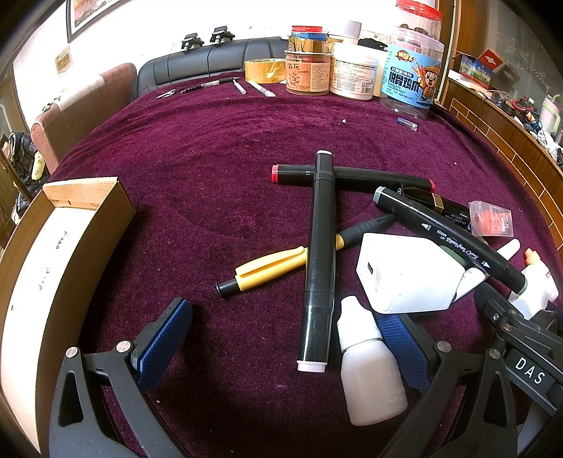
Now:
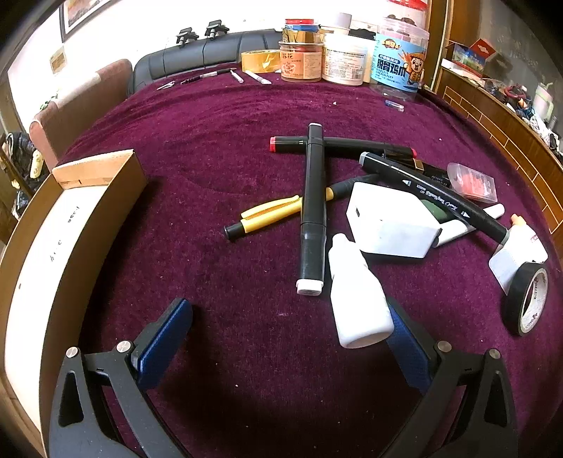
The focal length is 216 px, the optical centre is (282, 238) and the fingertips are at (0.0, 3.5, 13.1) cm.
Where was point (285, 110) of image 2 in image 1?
[291, 128]
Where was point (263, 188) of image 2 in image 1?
[263, 230]
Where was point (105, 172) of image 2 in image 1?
[92, 197]
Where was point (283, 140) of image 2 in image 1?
[287, 169]
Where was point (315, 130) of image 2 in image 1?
[324, 161]
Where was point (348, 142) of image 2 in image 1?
[362, 173]
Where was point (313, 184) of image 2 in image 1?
[321, 237]
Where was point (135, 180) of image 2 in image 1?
[121, 211]
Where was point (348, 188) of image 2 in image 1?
[360, 234]
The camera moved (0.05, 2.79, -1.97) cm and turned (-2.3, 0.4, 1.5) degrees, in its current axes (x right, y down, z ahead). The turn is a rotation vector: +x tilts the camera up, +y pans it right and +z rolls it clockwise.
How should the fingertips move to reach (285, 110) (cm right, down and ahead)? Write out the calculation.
Match in image 1: (291, 128)
Lens distortion: too large to triangulate
Depth ≈ 24.3 cm
Right of the camera ≈ 0.4 cm
Down from the camera ≈ -16.5 cm
From the fingertips = (right, down, depth) − fingertips = (0.4, -16.5, 24.3) − (0.0, 3.5, 13.1) = (0.4, -20.0, 11.2) cm
Would the fingertips close on that exact spot? no
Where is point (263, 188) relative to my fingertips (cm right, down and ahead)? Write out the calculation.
Match in image 1: (263, 230)
Lens distortion: small
Without the rotation = (263, 230) rotated by (2.3, -0.4, -1.5) degrees = (261, 222)
Disparity in y = 222 − 188 = 34 px
Pixels from centre = 222 − 238 = -16 px
Depth = (focal length × move down − pixels from centre × move ahead) / disparity = (216 × 2.79 − (-16) × (-1.97)) / 34 = (602.64 − 31.52) / 34 = 571.12 / 34 = 16.8 cm
Right of the camera = (x − centre x) × depth / focal length = (263 − 282) × 16.8 / 216 = -1.5 cm
Down from the camera = (y − centre y) × depth / focal length = (188 − 238) × 16.8 / 216 = -3.9 cm
From the fingertips = (right, down, depth) − fingertips = (-1.5, -3.9, 16.8) − (0.0, 3.5, 13.1) = (-1.5, -7.4, 3.7) cm
Would the fingertips close on that exact spot? no
